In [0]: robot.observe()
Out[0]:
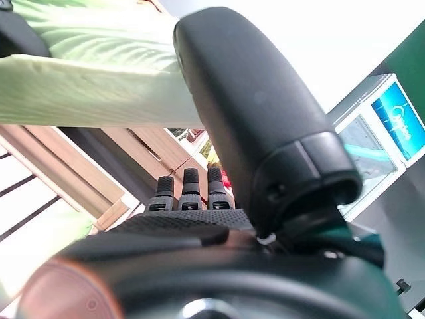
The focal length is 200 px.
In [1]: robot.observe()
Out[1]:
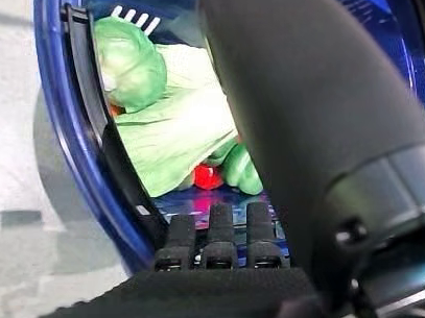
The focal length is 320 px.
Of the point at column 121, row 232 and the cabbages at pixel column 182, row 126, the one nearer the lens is the point at column 121, row 232.
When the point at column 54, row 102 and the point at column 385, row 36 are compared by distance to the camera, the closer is the point at column 54, row 102.
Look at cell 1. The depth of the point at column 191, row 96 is 435 mm.
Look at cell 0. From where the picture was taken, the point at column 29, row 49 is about 122 mm away.
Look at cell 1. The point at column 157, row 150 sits 414 mm from the camera.
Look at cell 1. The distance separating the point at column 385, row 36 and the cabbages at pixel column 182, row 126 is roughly 308 mm.
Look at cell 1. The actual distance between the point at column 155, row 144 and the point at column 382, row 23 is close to 349 mm.
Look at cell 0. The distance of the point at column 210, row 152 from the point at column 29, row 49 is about 450 mm.
